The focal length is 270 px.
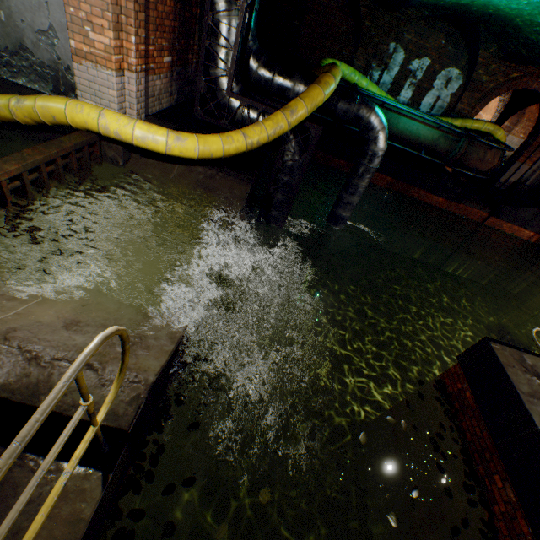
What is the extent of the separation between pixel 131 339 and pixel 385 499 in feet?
20.7

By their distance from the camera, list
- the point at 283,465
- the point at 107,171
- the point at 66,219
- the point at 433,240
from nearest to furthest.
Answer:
the point at 66,219, the point at 107,171, the point at 283,465, the point at 433,240

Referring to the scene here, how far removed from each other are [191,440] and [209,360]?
344 centimetres

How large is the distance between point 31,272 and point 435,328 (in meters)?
14.9

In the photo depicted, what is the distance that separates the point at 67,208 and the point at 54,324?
238cm

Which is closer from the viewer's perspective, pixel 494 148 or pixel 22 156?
pixel 22 156

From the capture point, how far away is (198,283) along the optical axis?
4.26 m

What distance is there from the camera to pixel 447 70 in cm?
1153

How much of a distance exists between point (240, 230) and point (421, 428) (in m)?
5.73

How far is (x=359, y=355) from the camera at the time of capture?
33.8ft

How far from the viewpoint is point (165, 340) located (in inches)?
111

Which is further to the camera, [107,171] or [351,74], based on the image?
[351,74]

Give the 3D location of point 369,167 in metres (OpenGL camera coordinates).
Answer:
(2.63, 2.70, -7.11)

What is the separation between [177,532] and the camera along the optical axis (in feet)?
17.0

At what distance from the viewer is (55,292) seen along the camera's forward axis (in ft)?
9.44

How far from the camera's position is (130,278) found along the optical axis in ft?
11.0

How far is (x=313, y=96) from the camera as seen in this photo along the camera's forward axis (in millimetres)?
5336

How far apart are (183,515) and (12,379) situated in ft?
17.5

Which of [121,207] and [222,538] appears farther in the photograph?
[222,538]

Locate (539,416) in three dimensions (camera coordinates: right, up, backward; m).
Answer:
(3.61, -1.96, -3.62)

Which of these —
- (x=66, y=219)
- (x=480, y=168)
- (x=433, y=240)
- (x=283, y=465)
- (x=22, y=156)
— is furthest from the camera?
(x=433, y=240)

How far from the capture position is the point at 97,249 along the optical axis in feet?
12.1

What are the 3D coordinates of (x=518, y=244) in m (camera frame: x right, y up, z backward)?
(12.55, 1.30, -13.64)
